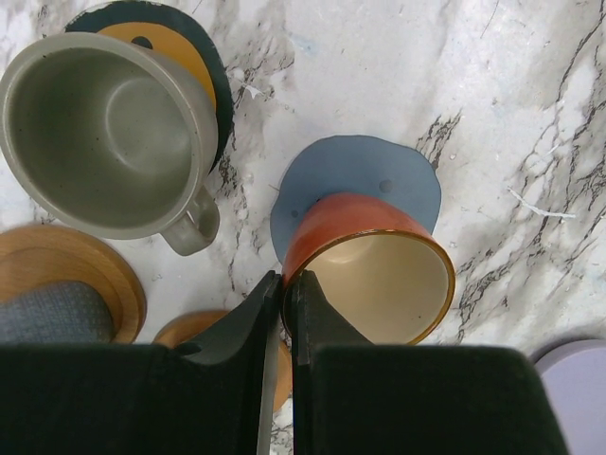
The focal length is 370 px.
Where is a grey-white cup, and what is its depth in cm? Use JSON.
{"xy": [104, 133], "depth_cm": 16.0}
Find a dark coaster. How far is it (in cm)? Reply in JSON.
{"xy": [220, 81], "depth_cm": 16.5}
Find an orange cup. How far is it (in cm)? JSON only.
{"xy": [374, 270], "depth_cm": 17.8}
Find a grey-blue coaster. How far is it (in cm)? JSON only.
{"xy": [360, 171], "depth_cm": 18.2}
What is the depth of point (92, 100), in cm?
14.8
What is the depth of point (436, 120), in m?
0.175
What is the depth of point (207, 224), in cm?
15.8
